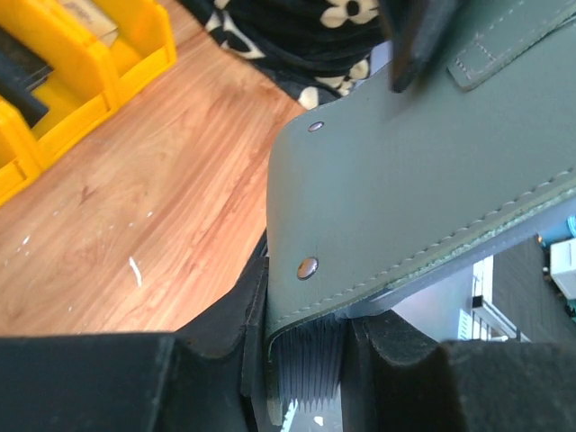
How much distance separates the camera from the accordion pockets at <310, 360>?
10.8 centimeters
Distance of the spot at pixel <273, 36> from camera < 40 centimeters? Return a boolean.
false
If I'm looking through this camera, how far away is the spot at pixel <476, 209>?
8.6 centimeters
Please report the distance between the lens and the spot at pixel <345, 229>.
10.9 centimeters
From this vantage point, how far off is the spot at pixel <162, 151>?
51.4 centimeters
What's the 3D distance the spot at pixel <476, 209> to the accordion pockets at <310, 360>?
6.0 centimeters
